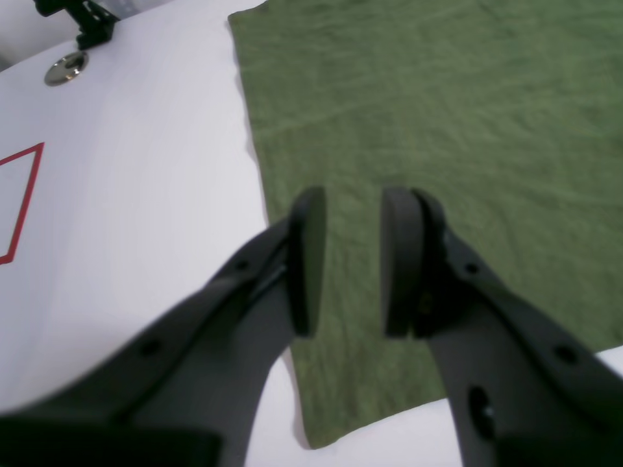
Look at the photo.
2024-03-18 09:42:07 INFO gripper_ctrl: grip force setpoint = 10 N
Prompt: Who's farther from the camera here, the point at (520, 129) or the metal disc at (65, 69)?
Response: The metal disc is further.

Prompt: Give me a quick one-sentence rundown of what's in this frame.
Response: A green cloth lies on a white surface beyond two dark, blurry gripper fingers, with a round metal object and part of a red outline off to the left.

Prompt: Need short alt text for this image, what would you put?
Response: Gripper over green cloth on white table

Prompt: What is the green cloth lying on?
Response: A white surface

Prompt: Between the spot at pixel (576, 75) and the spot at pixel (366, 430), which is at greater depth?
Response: I think the spot at pixel (576, 75).

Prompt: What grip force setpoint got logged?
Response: 10 N

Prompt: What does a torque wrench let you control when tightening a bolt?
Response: The torque applied

